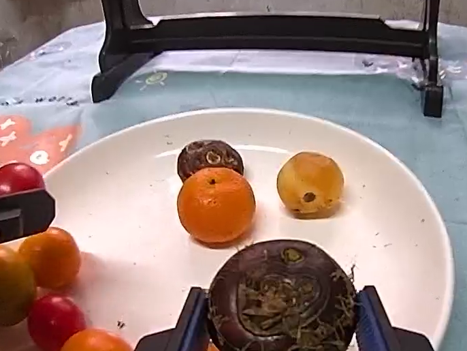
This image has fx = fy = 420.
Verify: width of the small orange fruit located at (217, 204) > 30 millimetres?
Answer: yes
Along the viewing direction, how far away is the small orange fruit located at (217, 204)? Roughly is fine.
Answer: 223 millimetres
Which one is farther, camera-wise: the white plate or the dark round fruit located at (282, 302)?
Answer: the white plate
